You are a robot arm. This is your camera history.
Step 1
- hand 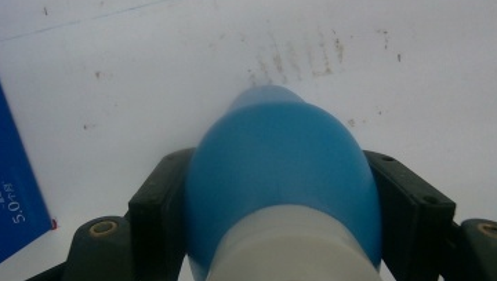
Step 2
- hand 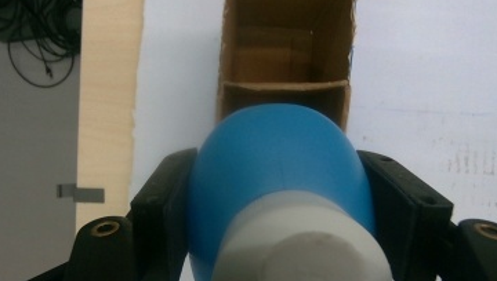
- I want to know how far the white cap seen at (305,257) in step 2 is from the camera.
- 5 centimetres.
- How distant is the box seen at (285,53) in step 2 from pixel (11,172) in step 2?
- Approximately 123 centimetres.
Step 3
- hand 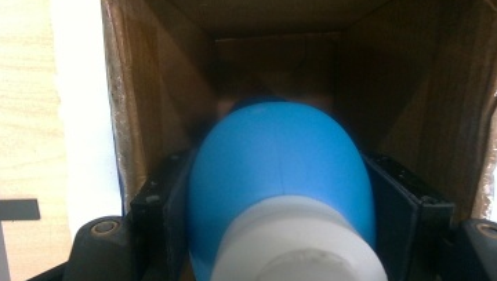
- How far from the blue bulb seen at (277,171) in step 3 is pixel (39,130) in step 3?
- About 28 centimetres.
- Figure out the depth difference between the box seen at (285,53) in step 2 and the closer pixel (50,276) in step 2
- The gap is 31 centimetres.
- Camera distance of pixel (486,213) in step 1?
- It's roughly 26 centimetres from the lens.
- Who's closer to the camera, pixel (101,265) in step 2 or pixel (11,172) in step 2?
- Pixel (101,265) in step 2.
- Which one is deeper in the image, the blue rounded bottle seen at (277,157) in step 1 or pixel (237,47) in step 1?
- It would be pixel (237,47) in step 1.
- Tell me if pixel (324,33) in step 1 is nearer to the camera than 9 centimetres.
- no
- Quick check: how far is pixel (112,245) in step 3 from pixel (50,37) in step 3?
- That's roughly 26 centimetres.
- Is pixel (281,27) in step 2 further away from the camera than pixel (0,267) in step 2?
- no
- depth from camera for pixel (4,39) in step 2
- 110 centimetres, roughly.
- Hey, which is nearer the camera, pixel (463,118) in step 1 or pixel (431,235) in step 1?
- I'd say pixel (431,235) in step 1.
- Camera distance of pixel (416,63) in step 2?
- Estimated at 38 centimetres.
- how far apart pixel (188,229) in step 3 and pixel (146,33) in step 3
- Close to 6 centimetres.
